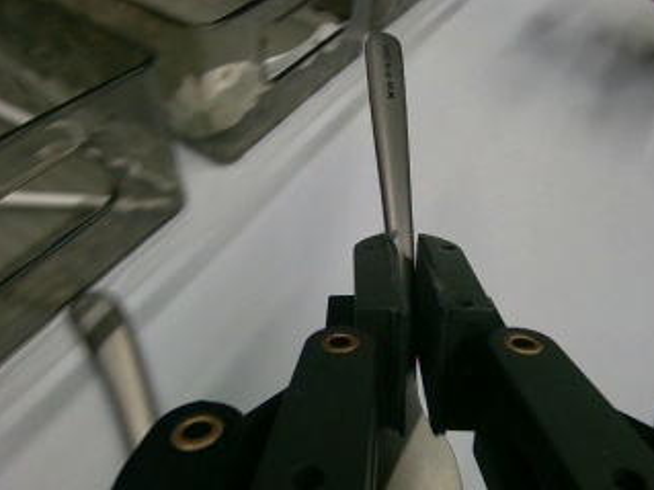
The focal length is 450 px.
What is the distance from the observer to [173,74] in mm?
208

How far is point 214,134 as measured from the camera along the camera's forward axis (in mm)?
227

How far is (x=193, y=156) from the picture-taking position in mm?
246

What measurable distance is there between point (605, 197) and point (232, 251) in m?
0.210

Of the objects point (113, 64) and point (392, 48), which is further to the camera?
point (113, 64)

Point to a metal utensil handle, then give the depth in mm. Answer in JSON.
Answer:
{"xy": [388, 142], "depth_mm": 113}

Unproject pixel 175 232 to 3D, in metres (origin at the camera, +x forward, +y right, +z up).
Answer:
(0.217, -0.071, 0.006)

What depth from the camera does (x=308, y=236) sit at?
21.9cm

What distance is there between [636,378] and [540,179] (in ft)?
0.391

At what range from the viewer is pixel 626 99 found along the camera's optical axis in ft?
0.995

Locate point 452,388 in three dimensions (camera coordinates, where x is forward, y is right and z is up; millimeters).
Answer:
(78, 22, -26)

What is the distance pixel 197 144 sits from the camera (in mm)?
239

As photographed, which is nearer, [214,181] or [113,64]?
[113,64]

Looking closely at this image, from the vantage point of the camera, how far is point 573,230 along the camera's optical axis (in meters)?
0.230

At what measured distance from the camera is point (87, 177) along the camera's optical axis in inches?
9.14

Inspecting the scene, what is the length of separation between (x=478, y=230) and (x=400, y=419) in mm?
163

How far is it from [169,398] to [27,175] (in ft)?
0.297

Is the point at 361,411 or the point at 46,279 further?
the point at 46,279
